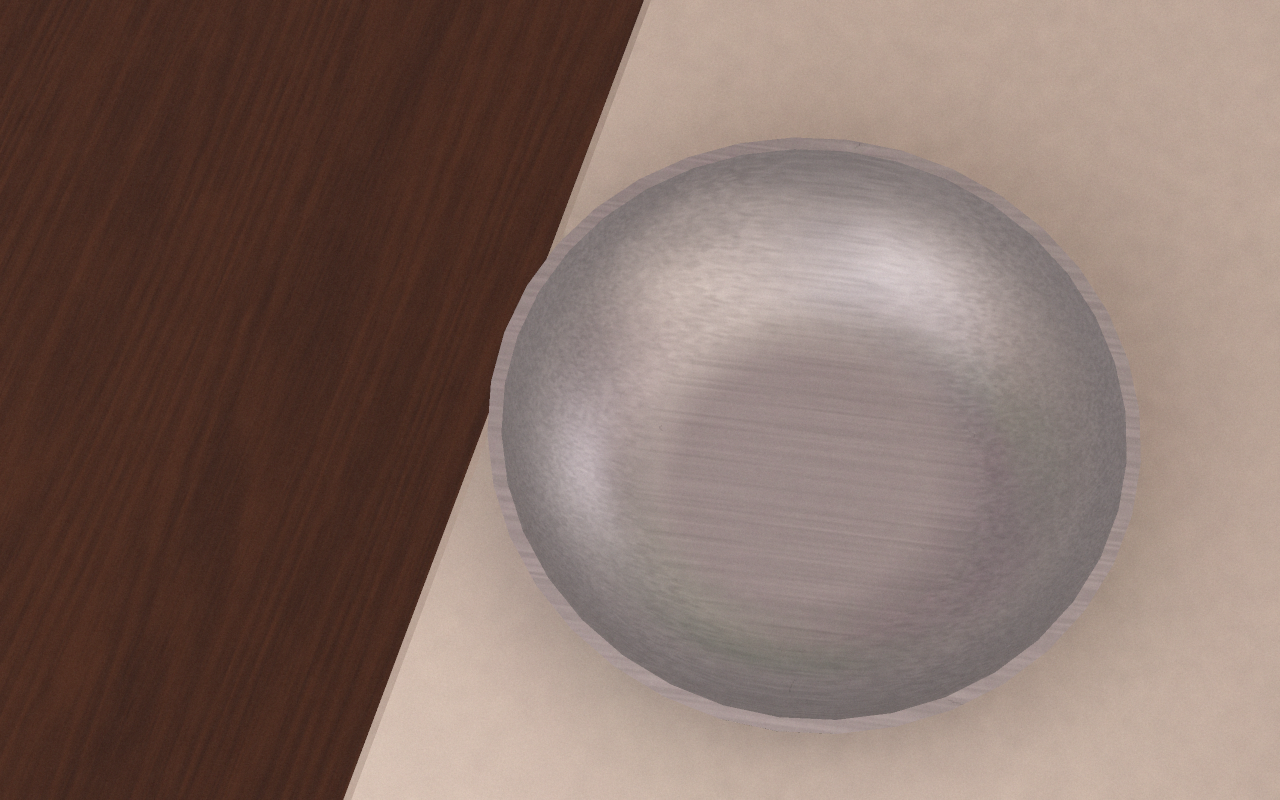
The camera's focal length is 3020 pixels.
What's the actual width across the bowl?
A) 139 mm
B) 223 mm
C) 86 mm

A) 139 mm

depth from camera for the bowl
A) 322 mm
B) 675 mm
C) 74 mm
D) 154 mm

B) 675 mm

